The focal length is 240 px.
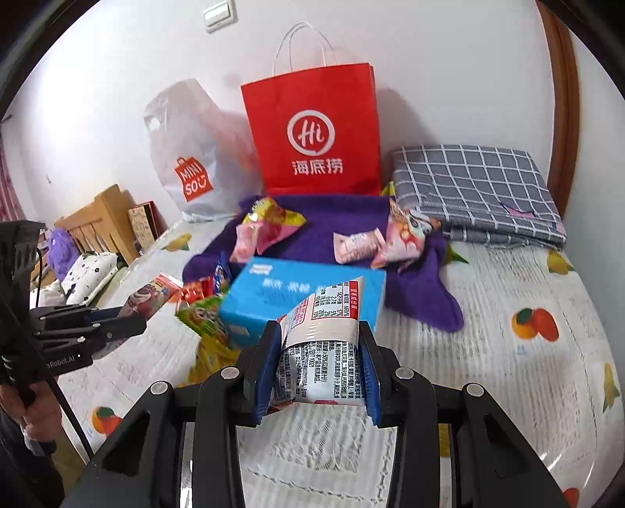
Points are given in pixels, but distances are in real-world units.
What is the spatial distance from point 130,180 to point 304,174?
77.4 centimetres

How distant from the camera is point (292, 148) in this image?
395mm

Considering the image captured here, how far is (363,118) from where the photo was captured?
332mm

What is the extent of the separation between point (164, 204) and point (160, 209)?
35 millimetres

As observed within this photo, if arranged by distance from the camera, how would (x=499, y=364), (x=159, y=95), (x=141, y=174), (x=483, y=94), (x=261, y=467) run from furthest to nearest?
(x=141, y=174) > (x=483, y=94) > (x=159, y=95) > (x=499, y=364) > (x=261, y=467)

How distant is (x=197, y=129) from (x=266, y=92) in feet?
0.485

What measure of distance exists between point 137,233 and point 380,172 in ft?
3.065

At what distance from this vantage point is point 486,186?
0.353 meters

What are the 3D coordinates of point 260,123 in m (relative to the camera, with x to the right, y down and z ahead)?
(-0.103, -0.258, 0.373)

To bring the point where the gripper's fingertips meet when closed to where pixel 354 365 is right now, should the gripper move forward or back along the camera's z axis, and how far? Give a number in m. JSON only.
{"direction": "back", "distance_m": 0.036}

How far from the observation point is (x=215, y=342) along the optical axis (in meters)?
0.194

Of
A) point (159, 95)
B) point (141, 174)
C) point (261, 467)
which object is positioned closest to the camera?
point (261, 467)

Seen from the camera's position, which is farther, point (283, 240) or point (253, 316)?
point (283, 240)

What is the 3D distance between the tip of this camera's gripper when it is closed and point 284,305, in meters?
0.090

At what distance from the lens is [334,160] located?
15.42 inches

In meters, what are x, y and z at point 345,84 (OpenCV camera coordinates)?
(0.044, -0.287, 0.298)

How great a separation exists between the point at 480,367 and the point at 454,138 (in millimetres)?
460

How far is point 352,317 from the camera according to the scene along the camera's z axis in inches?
4.36

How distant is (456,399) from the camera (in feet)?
0.214

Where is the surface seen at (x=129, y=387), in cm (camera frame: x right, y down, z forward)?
(-23.9, 15.4, 20.6)

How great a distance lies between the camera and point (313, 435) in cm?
16.8

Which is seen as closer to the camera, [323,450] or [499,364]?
[323,450]

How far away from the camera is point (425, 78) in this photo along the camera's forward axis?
0.343 m

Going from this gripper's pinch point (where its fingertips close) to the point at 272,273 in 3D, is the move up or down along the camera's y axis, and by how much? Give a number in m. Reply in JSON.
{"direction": "up", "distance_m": 0.029}

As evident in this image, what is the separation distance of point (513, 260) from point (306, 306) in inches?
13.90

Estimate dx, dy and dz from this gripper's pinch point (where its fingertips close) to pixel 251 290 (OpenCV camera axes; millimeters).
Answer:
(-67, -12, 105)
